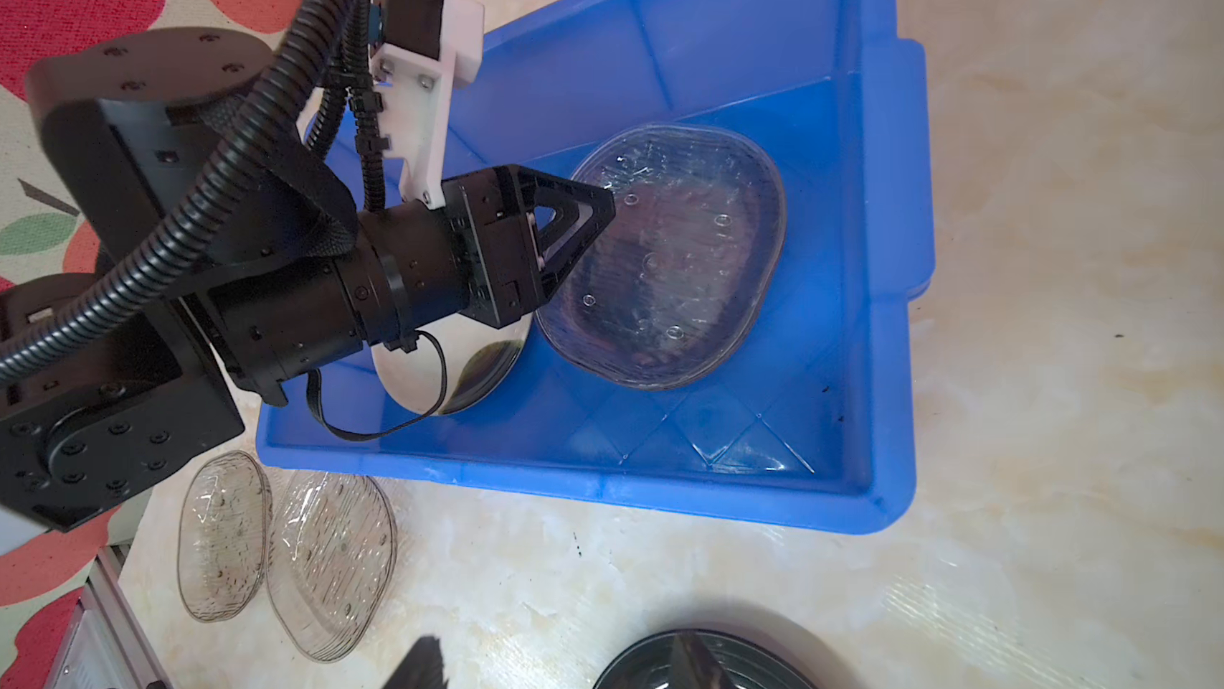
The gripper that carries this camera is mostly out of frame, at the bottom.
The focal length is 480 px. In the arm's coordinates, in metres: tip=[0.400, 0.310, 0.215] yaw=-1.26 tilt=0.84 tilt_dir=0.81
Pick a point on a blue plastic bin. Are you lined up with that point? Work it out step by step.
Blue plastic bin: at (774, 57)
Spot straight below the gripper: (721, 566)
Gap right in the image ≈ 0.057 m
Gap up in the image ≈ 0.255 m
Image right, in the arm's axes = (cos(yaw), sin(yaw)) = (cos(-1.26), sin(-1.26)) = (0.306, -0.952)
Image up, in the arm's axes = (-sin(yaw), cos(yaw)) = (0.952, 0.306)
Move = gap right × image right + gap up × image up = 0.057 × (0.306, -0.952) + 0.255 × (0.952, 0.306) = (0.260, 0.024) m
New position = tip + move = (0.400, 0.310) + (0.260, 0.024) = (0.660, 0.334) m
Distance to move = √(0.260² + 0.024²) = 0.261 m
Lined up (within 0.02 m)? 0.261 ≥ 0.02, so no
